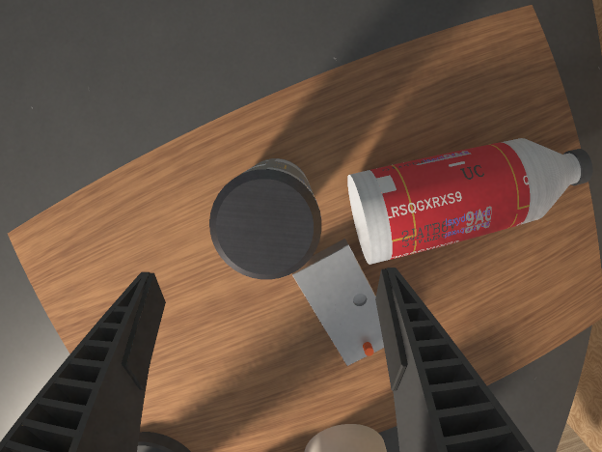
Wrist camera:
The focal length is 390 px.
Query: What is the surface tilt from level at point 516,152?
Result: Roughly 53 deg
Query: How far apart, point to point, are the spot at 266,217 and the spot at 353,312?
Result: Roughly 16.3 cm
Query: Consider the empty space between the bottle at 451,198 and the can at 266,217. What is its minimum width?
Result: Roughly 2.9 cm
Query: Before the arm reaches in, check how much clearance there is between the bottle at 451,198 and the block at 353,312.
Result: Roughly 0.7 cm
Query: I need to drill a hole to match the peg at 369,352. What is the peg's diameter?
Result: Roughly 0.8 cm
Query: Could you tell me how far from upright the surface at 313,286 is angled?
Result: Roughly 90 deg
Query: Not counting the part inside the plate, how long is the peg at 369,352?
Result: Roughly 1.1 cm
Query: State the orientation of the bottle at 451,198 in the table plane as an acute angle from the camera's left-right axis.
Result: Roughly 13 deg
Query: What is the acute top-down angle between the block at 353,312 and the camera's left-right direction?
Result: Roughly 61 deg
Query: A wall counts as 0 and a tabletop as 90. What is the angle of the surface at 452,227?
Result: Roughly 66 deg
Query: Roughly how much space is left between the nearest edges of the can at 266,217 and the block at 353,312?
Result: Roughly 3.4 cm
